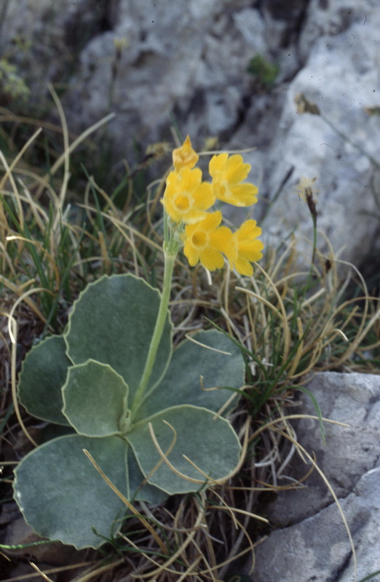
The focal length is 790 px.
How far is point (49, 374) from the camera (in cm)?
30.5
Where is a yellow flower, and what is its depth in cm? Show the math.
Pixel: (207, 241)
Opposite edges: (202, 263), (214, 212)
Span in the image = √((214 - 202)² + (263 - 212)²) = 52 px
True span ≈ 1.6 cm
Distance from the camera = focal length · true span / span in the image = 790 · 1.6 / 52 = 24.3 cm
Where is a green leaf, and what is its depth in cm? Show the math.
Pixel: (119, 328)
Opposite edges: (91, 283), (153, 385)
Span in the image = √((153 - 91)² + (385 - 283)²) = 119 px
True span ≈ 4.7 cm
Distance from the camera = focal length · true span / span in the image = 790 · 4.7 / 119 = 31.2 cm
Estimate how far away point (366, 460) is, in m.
0.296
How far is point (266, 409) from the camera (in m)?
0.328
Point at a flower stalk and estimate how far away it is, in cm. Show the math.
Pixel: (201, 230)
Opposite edges: (133, 415), (225, 153)
Span in the image = √((225 - 133)² + (415 - 153)²) = 278 px
True span ≈ 8.8 cm
Distance from the camera = focal length · true span / span in the image = 790 · 8.8 / 278 = 25.0 cm
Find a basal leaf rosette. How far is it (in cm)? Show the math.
Pixel: (106, 419)
Opposite edges: (58, 539), (167, 316)
Span in the image = √((167 - 58)² + (539 - 316)²) = 248 px
True span ≈ 9.4 cm
Distance from the camera = focal length · true span / span in the image = 790 · 9.4 / 248 = 29.9 cm
